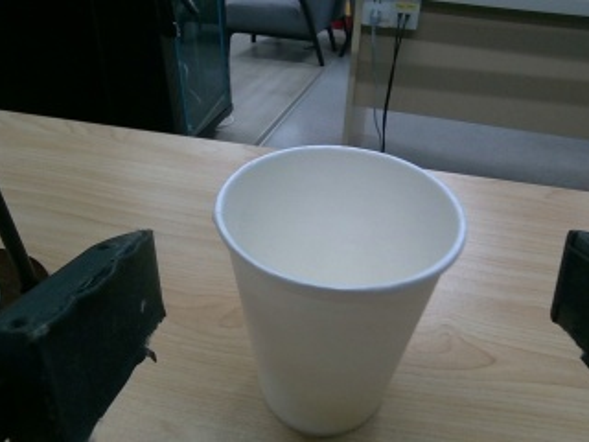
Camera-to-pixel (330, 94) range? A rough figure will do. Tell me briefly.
Close to 2479 millimetres.
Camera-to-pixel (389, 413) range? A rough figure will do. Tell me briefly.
Close to 159 millimetres.
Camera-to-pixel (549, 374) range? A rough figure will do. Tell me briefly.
Close to 172 millimetres.
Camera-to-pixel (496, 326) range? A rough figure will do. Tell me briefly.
Close to 194 millimetres.
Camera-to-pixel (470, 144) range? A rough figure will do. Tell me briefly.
Close to 1937 millimetres.
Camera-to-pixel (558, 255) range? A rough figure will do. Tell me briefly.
Close to 242 millimetres.
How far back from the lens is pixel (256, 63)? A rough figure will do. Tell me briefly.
Estimated at 3013 millimetres.
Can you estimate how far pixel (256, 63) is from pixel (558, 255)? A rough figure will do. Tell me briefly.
roughly 3053 millimetres
